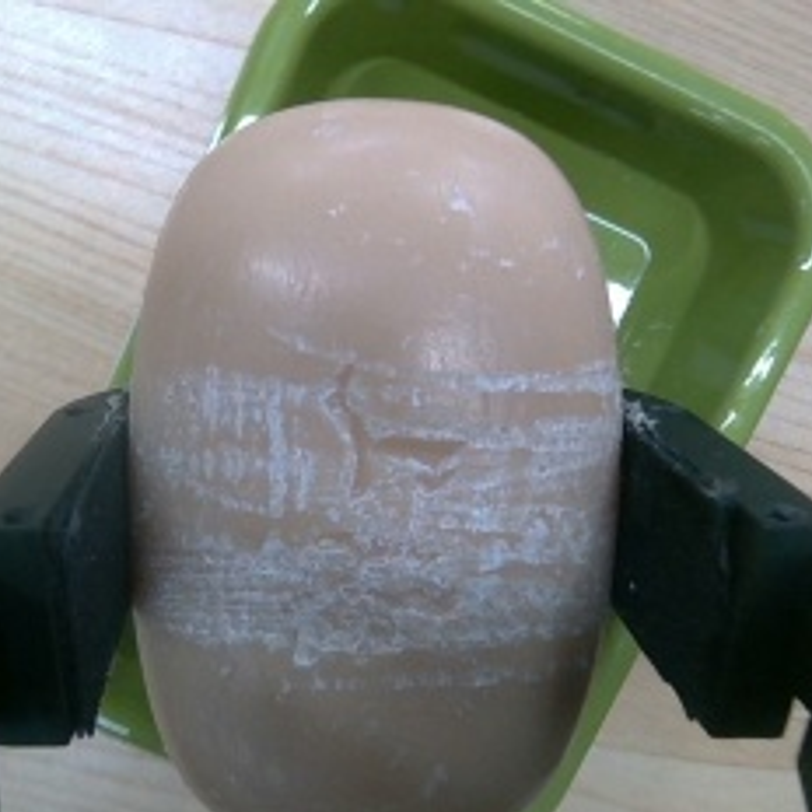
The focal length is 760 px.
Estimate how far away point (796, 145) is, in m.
0.11
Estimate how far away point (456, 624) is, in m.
0.08
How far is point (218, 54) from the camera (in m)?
0.14
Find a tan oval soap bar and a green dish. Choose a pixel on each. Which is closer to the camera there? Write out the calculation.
Tan oval soap bar: pixel (376, 379), depth ≈ 7.2 cm
Green dish: pixel (694, 173), depth ≈ 12.7 cm
Compare the depths: 7.2 < 12.7
Closer: tan oval soap bar
